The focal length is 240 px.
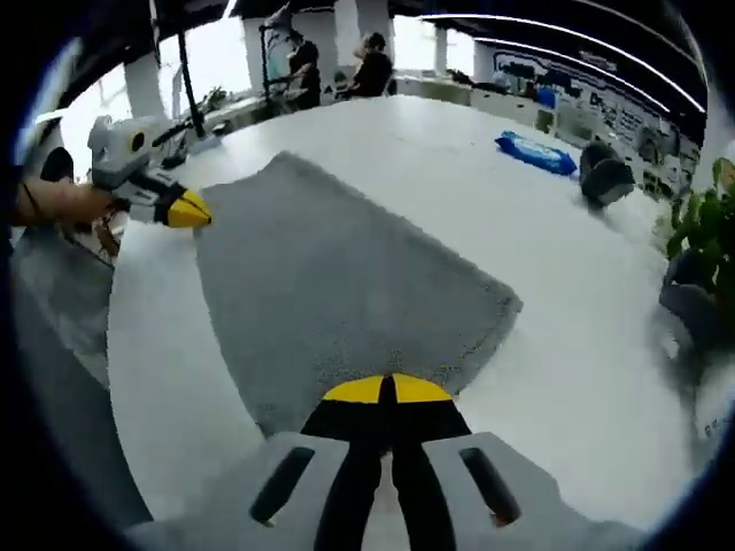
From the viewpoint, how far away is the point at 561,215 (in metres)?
0.266

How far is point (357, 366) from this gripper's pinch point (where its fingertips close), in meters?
0.025

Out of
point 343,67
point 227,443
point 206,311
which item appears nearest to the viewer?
point 227,443

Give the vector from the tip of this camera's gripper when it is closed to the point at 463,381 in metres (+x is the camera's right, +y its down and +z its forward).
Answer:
(0.039, 0.015, 0.003)

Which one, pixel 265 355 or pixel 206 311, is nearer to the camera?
pixel 265 355

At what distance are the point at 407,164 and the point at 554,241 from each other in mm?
241

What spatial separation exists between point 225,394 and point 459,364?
0.154m

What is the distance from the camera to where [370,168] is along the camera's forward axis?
13.46 inches

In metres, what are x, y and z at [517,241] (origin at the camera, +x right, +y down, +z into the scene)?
(0.141, -0.027, 0.224)

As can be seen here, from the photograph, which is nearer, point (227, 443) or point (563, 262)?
point (227, 443)

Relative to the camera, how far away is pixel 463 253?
211 millimetres

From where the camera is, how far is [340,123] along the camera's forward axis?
23.28 inches

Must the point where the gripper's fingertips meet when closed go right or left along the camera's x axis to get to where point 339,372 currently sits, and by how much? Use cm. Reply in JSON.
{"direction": "left", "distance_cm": 3.5}

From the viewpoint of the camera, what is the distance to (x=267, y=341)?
5.63 inches

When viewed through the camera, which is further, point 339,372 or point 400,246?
point 400,246

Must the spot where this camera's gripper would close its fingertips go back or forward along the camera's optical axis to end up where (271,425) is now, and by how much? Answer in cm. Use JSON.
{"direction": "back", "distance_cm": 2.0}

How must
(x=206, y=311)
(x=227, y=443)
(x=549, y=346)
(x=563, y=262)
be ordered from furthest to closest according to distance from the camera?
(x=563, y=262) → (x=206, y=311) → (x=549, y=346) → (x=227, y=443)

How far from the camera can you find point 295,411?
0.112m

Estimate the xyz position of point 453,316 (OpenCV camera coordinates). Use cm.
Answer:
(4.9, 3.4, 15.9)

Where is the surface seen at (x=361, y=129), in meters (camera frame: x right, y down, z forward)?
(-0.050, -0.340, 0.527)

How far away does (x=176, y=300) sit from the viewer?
0.171 meters

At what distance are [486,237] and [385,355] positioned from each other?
162 millimetres

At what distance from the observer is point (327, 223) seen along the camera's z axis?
0.233 metres

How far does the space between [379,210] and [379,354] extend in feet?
0.521

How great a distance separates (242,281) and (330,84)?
4583 mm

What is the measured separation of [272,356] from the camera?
0.136m

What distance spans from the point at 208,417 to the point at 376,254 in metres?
0.178
